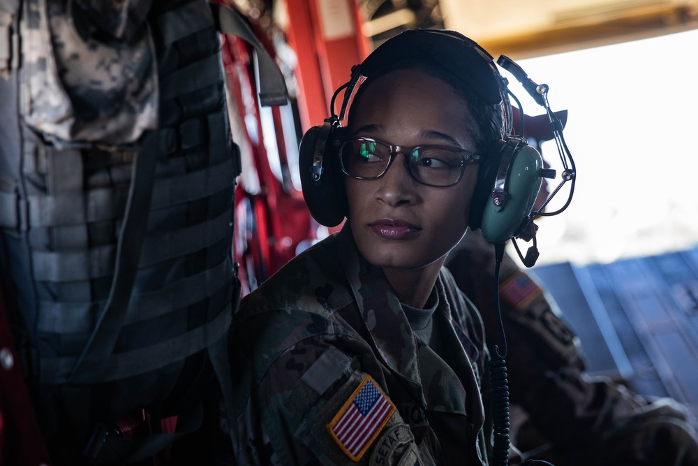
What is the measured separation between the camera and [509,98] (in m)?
1.09

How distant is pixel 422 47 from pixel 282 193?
4.46 ft

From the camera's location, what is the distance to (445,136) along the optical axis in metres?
1.03

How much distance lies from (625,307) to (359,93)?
12.0 feet

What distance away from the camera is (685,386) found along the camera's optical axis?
3018 millimetres

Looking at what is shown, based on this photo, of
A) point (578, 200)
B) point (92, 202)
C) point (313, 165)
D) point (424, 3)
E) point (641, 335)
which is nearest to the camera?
point (92, 202)

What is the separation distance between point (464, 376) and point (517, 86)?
57 cm

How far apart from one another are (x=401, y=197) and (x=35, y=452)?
0.63 m

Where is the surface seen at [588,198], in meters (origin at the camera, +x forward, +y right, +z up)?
(5.57, 2.28, 0.33)

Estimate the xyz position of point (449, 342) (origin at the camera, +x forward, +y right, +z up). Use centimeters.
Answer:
(118, 20, -22)

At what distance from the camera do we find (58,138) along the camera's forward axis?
2.05 feet

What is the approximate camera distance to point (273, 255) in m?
2.23

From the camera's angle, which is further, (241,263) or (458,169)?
(241,263)

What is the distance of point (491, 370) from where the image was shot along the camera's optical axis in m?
1.14

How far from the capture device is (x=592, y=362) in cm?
305

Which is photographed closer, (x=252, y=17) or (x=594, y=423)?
(x=594, y=423)

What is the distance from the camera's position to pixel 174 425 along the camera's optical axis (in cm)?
112

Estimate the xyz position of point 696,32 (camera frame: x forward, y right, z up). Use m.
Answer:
(5.46, 3.24, 1.87)

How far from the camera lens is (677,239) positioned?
5133 mm

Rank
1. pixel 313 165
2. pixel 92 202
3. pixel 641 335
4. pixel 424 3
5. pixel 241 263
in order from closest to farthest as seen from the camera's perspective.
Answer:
pixel 92 202 < pixel 313 165 < pixel 241 263 < pixel 641 335 < pixel 424 3

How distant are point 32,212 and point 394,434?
22.1 inches

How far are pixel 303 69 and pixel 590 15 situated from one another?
358cm

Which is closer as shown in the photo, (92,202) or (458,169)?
(92,202)
